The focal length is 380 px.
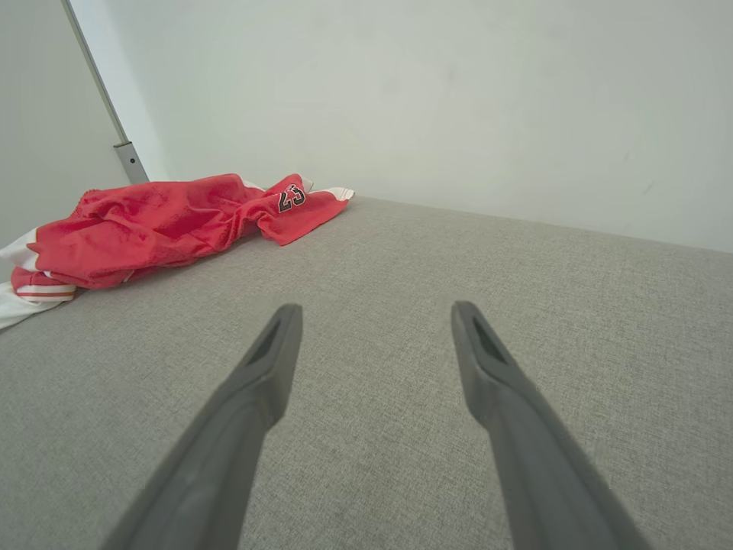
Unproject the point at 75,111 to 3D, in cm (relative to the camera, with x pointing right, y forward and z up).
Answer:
(-69.4, 93.2, 38.9)

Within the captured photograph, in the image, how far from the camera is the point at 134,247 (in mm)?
371

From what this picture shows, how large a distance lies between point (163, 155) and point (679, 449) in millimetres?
1255

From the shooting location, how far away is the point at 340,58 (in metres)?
0.642

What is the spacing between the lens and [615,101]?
44.2 centimetres

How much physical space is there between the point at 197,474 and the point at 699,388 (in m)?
0.244

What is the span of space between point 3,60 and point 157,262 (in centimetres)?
83.4

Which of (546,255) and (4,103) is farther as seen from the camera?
(4,103)

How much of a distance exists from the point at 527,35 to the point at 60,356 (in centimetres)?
61.2

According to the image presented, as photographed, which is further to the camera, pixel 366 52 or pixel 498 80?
pixel 366 52

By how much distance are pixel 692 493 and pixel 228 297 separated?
333 millimetres

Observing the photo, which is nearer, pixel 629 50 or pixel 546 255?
pixel 546 255

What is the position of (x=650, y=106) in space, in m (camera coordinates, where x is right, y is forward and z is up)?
(0.338, 0.423, 0.201)

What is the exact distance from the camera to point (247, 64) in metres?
0.766

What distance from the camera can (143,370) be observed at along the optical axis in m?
0.278

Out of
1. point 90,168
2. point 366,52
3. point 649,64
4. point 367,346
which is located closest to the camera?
point 367,346

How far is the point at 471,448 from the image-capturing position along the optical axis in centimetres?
17.8

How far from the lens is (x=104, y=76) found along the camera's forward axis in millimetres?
967

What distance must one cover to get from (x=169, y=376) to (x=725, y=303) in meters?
0.396

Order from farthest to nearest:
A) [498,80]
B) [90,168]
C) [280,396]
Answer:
[90,168] → [498,80] → [280,396]

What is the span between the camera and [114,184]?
1.032 metres

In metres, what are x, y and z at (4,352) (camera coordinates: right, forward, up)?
(-0.330, 0.341, -0.070)

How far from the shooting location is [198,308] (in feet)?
1.077
